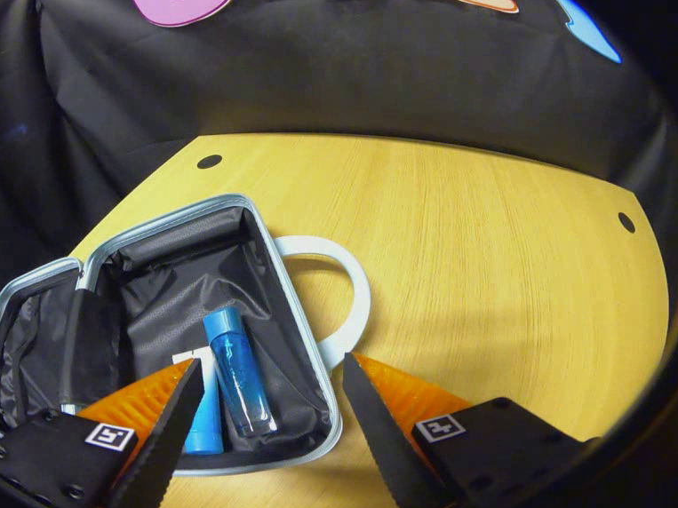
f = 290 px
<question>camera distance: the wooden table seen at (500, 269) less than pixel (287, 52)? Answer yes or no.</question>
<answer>Yes</answer>
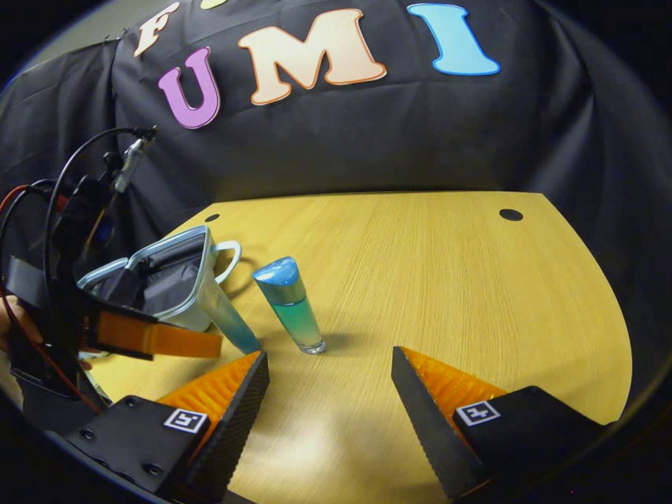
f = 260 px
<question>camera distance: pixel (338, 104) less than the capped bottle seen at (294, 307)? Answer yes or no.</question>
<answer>No</answer>
